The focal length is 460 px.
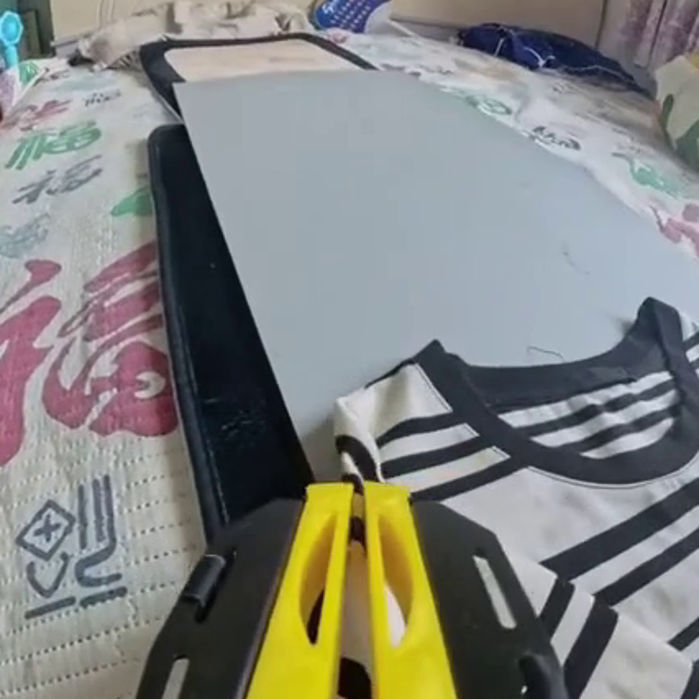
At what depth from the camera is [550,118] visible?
0.814m

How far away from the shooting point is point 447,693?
0.057 m

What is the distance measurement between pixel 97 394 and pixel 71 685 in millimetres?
164

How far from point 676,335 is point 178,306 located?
1.164 feet

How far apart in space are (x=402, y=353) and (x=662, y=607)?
0.196 meters

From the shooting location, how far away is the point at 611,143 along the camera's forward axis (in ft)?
2.558

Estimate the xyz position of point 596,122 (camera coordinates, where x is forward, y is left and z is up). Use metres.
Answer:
(0.900, -0.525, 0.532)

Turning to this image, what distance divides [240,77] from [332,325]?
2.477 ft

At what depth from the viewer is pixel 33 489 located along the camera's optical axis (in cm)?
20.6

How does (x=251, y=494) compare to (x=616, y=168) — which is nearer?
(x=251, y=494)

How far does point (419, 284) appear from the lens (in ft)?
1.062

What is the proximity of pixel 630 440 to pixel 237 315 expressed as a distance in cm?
24.7

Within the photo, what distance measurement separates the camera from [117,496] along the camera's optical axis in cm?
20.3

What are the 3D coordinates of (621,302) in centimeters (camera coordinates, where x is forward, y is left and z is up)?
(34.2, -21.7, 4.8)

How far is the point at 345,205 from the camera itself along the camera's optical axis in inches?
15.95

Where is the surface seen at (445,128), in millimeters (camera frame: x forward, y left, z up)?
(616, -128, 313)

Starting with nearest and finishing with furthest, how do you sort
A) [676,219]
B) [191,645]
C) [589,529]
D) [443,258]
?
[191,645], [589,529], [443,258], [676,219]

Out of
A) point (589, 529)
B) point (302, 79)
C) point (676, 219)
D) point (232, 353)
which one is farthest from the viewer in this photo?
point (302, 79)

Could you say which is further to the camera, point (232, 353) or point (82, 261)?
point (82, 261)

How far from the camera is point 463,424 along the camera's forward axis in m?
0.225

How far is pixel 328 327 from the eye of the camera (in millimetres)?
283

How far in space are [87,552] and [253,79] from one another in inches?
33.53

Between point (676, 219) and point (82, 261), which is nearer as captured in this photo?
point (82, 261)
